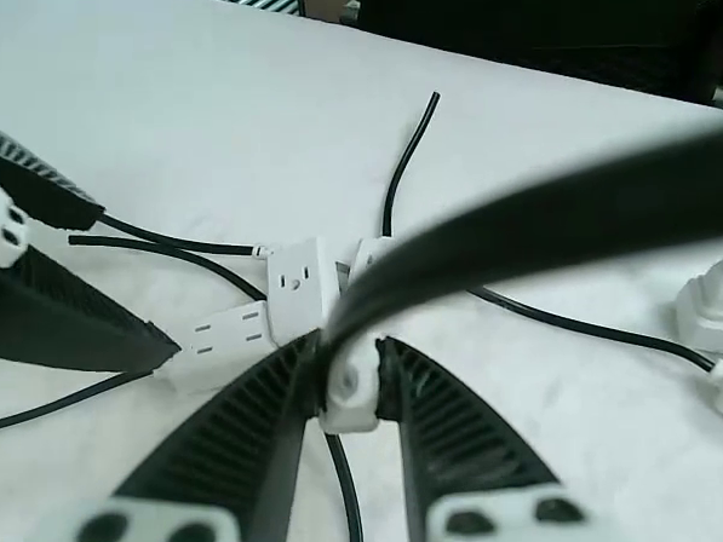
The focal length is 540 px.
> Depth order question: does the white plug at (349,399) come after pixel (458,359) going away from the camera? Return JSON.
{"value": false}
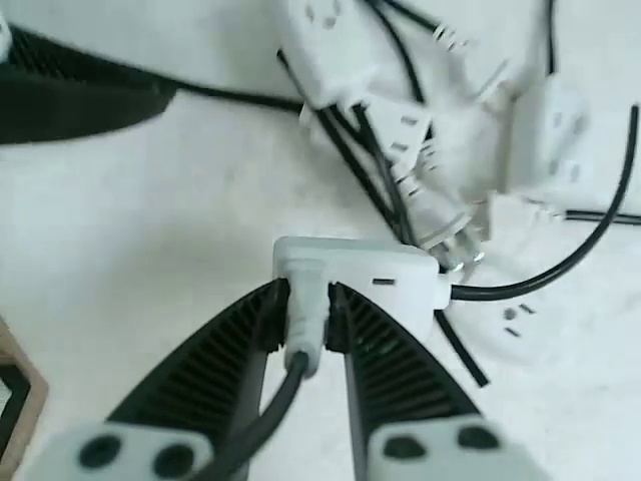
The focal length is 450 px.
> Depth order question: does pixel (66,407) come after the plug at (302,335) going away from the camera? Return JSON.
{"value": true}
